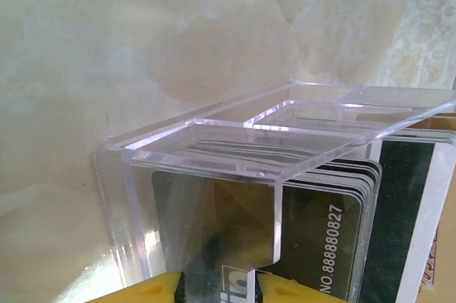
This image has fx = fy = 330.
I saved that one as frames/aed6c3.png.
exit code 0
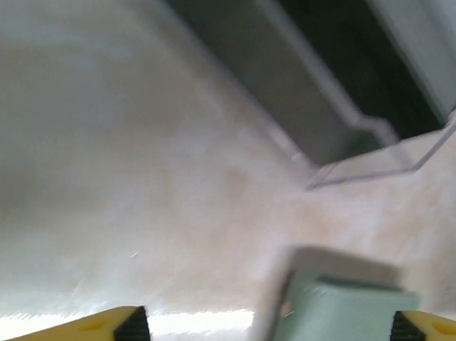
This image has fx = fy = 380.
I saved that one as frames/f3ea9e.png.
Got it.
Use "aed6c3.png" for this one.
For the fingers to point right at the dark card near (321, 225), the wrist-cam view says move up.
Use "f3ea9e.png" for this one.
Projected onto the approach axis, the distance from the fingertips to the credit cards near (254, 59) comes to 55 mm.
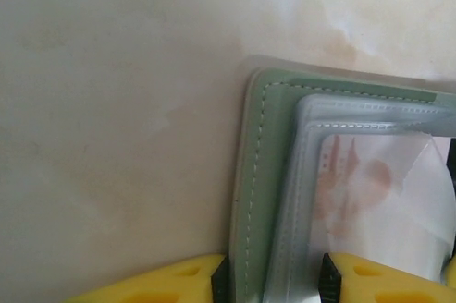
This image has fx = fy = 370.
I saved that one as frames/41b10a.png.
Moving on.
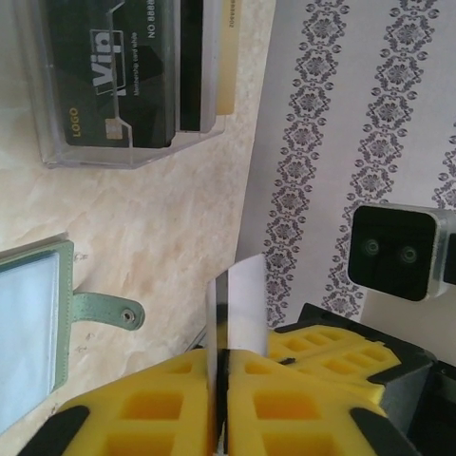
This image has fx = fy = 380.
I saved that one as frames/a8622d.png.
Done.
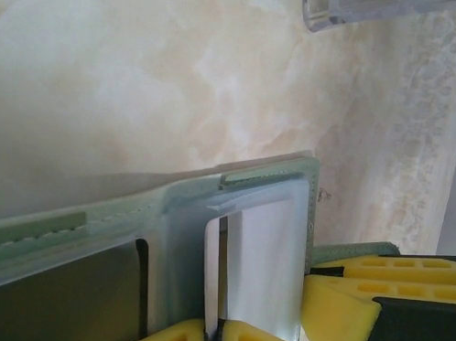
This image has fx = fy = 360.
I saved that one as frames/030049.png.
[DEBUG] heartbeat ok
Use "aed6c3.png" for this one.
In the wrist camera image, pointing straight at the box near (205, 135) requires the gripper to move up.
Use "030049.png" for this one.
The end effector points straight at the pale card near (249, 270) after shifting 12 mm right and 2 mm up.
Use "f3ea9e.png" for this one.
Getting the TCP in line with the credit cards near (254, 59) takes 5 mm left and 56 mm up.
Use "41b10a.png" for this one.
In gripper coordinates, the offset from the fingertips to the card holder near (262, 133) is 4 mm left, 36 mm up and 5 mm forward.
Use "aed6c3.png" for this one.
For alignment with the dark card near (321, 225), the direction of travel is right.
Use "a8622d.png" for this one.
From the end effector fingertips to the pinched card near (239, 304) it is 17 mm.
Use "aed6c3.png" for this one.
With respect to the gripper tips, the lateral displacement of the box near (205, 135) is 4 mm left.
